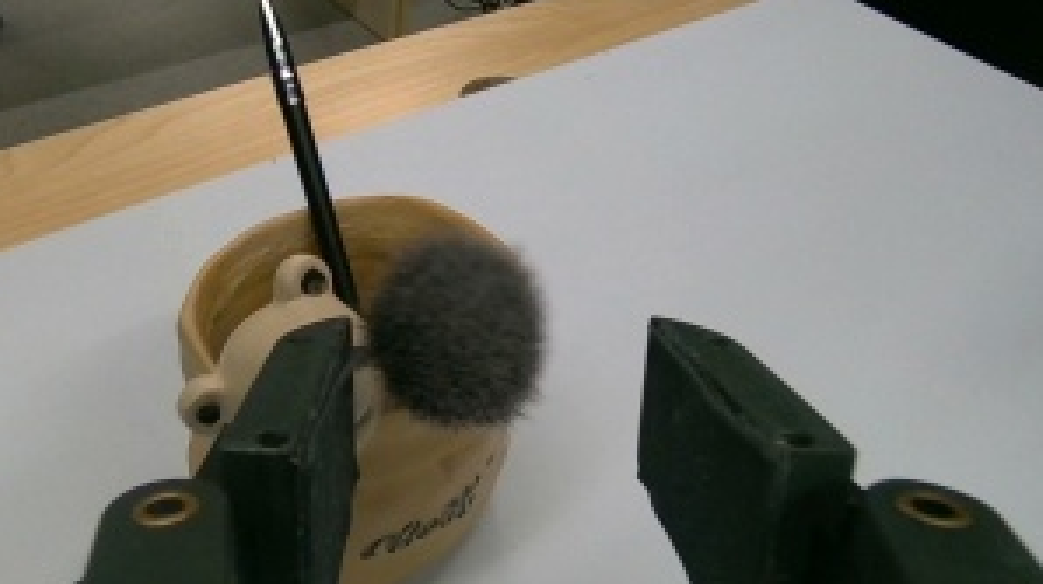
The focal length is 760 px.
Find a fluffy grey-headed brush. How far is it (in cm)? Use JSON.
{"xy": [460, 309], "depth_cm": 9.2}
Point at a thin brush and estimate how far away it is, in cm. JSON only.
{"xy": [309, 176], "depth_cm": 18.1}
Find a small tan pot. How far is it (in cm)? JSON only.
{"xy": [428, 466], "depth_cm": 16.1}
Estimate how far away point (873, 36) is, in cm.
45.1
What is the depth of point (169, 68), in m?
1.534
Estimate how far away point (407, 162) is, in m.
0.332
